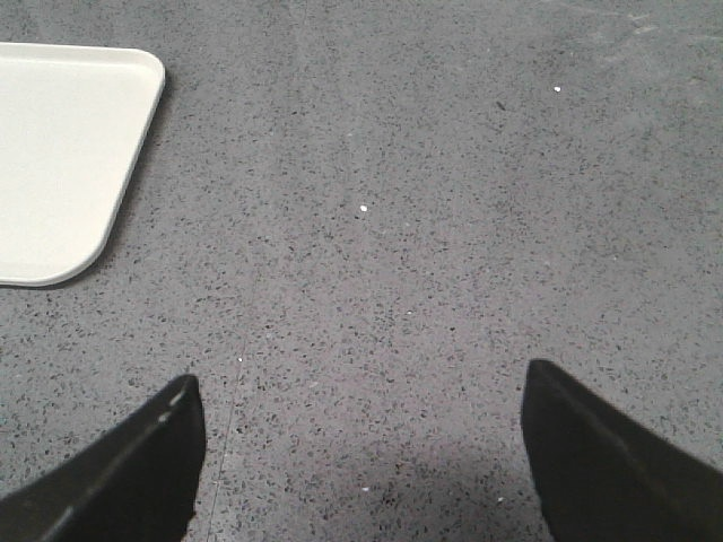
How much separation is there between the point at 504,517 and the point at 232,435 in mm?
141

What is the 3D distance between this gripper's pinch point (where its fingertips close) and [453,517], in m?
0.18

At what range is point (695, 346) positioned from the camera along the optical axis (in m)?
0.33

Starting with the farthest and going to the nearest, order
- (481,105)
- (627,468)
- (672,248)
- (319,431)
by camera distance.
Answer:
1. (481,105)
2. (672,248)
3. (319,431)
4. (627,468)

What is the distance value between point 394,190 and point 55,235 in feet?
0.73

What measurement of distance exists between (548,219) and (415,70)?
17.7 centimetres

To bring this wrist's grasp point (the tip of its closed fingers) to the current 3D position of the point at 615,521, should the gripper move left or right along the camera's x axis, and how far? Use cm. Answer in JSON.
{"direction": "right", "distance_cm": 3.3}

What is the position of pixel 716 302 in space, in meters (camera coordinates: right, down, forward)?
(0.219, 0.027, 0.344)

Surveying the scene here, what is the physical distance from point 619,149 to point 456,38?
173 millimetres

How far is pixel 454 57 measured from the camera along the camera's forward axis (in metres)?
0.48

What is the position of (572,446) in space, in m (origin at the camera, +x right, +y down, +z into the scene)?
(0.035, 0.031, 0.092)

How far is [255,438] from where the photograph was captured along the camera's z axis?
0.944 feet

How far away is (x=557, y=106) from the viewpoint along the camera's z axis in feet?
1.46

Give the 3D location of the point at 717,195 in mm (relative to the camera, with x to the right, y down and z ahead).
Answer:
(253, -44, 394)

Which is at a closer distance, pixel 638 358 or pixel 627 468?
pixel 627 468

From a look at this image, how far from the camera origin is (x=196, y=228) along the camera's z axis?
0.36m

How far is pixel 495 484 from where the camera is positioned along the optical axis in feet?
0.91

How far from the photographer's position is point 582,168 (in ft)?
1.33

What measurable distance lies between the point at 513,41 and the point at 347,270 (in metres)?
0.28

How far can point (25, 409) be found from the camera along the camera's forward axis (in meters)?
0.29

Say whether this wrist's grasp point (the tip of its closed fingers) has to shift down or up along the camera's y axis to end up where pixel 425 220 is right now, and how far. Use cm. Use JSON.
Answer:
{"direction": "up", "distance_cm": 5.7}

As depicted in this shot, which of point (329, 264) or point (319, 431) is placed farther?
point (329, 264)

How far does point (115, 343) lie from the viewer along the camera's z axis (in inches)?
12.42

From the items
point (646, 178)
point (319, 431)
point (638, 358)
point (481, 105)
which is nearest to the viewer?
point (319, 431)

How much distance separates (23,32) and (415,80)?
0.34 meters

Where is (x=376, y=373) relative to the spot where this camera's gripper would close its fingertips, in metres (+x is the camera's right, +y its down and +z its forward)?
(0.007, 0.032, 0.193)
